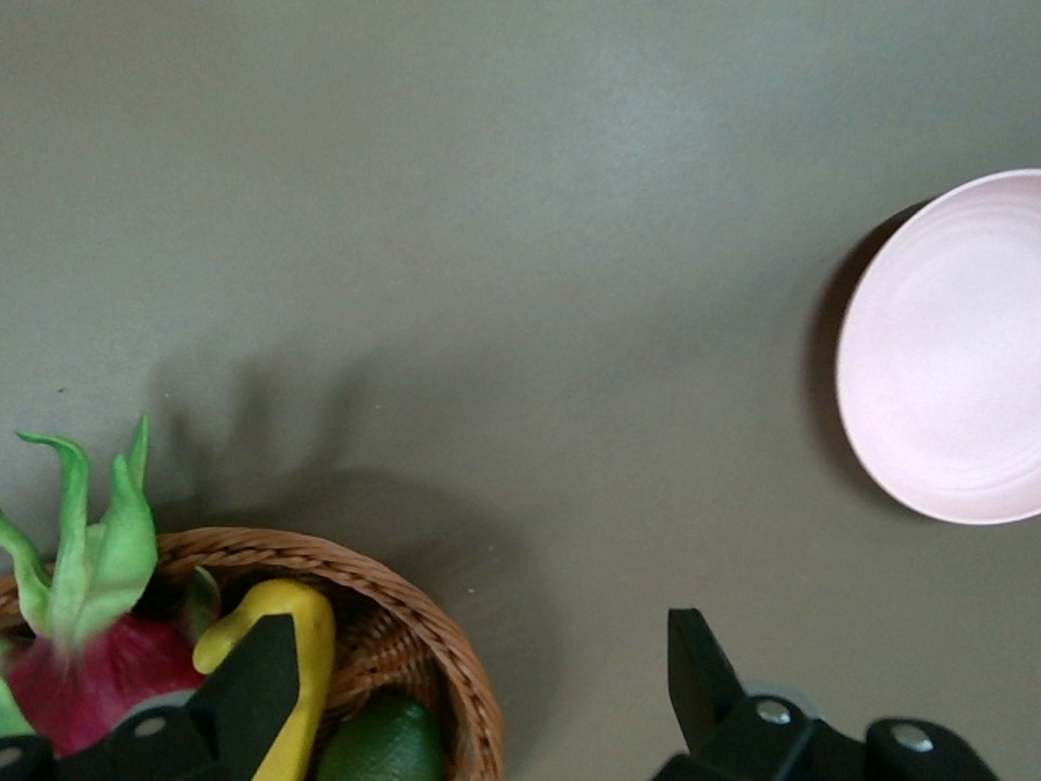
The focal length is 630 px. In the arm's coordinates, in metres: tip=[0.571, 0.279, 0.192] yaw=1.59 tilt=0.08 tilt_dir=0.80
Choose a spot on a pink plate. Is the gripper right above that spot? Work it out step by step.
Pink plate: pixel (940, 329)
Spot straight below the gripper: (482, 440)
Error right in the image ≈ 0.264 m
Error up in the image ≈ 0.058 m
Image right, in the arm's axes = (cos(yaw), sin(yaw)) = (cos(1.59), sin(1.59)) = (-0.019, 1.000)
Image up, in the arm's axes = (-sin(yaw), cos(yaw)) = (-1.000, -0.019)
Move = error right * image right + error up * image up = 0.264 * (-0.019, 1.000) + 0.058 * (-1.000, -0.019) = (-0.063, 0.263) m
Target = tip + move = (0.571, 0.279) + (-0.063, 0.263) = (0.508, 0.542) m
Length of the move = sqrt((-0.063)^2 + 0.263^2) = 0.270 m
Lined up (within 0.02 m)? 0.270 >= 0.02, so no
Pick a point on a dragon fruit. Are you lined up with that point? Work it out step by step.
Dragon fruit: pixel (95, 659)
Spot straight below the gripper: (482, 440)
Error right in the image ≈ -0.161 m
Error up in the image ≈ -0.063 m
Image right, in the arm's axes = (cos(yaw), sin(yaw)) = (cos(1.59), sin(1.59)) = (-0.019, 1.000)
Image up, in the arm's axes = (-sin(yaw), cos(yaw)) = (-1.000, -0.019)
Move = error right * image right + error up * image up = -0.161 * (-0.019, 1.000) + (-0.063) * (-1.000, -0.019) = (0.066, -0.160) m
Target = tip + move = (0.571, 0.279) + (0.066, -0.160) = (0.637, 0.119) m
Length of the move = sqrt(0.066^2 + (-0.160)^2) = 0.173 m
Lined up (within 0.02 m)? 0.173 >= 0.02, so no
